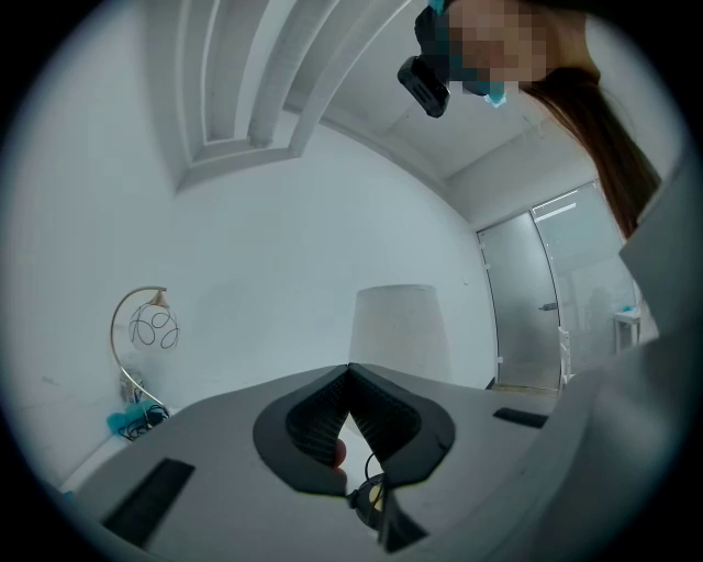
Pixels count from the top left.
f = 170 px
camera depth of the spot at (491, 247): 211.2 centimeters
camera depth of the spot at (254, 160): 65.4 centimeters
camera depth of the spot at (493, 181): 177.9 centimeters
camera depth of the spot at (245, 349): 52.0 centimeters
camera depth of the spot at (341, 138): 102.2 centimeters
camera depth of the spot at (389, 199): 114.1 centimeters
